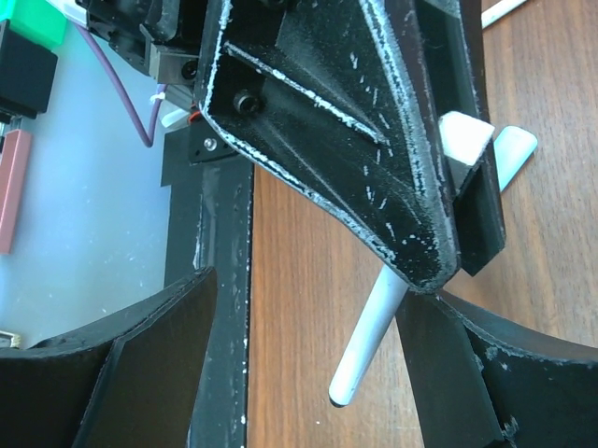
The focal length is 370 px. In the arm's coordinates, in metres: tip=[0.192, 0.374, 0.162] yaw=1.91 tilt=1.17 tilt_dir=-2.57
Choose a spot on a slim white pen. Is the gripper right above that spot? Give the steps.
Slim white pen: pixel (516, 144)
Spot straight below the gripper: (398, 293)
Gap right in the image ≈ 0.090 m
Gap up in the image ≈ 0.092 m
Image right, in the arm's axes = (cos(yaw), sin(yaw)) = (cos(1.91), sin(1.91)) = (-0.333, 0.943)
Image up, in the arm's axes = (-sin(yaw), cos(yaw)) = (-0.943, -0.333)
Move = gap right * image right + gap up * image up = 0.090 * (-0.333, 0.943) + 0.092 * (-0.943, -0.333) = (-0.117, 0.054) m
Goal = tip + move = (0.192, 0.374) + (-0.117, 0.054) = (0.075, 0.428) m
Distance to move = sqrt((-0.117)^2 + 0.054^2) = 0.129 m
Lined up (within 0.02 m)? 0.129 >= 0.02, so no
